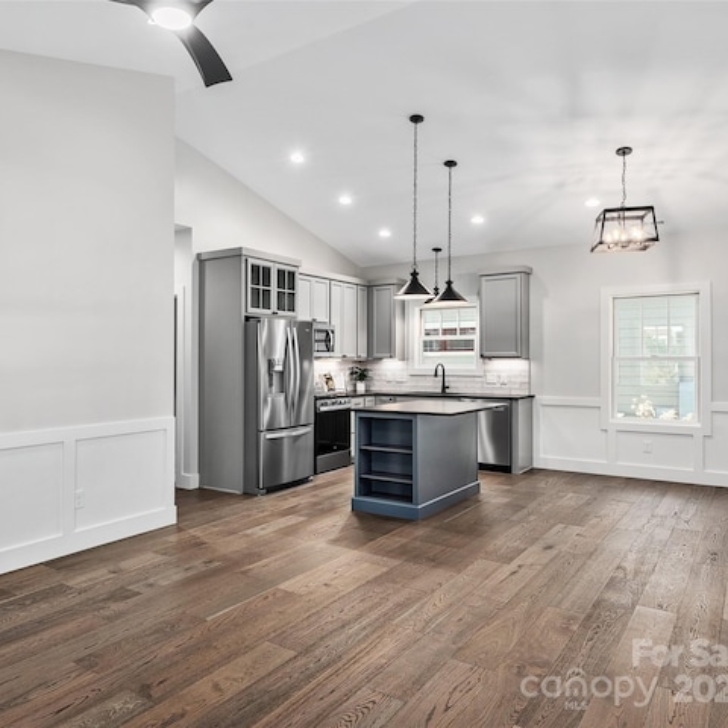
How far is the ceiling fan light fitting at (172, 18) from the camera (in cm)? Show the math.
Opposite edges: (150, 13), (192, 23)
Real size ≈ 17.4 cm
Size in pixels = √((192 − 150)² + (23 − 13)²) = 43 px
Focal length ≈ 600 px
Depth = focal length × real size / size in pixels = 600 × 17.4 / 43 = 242.8 cm
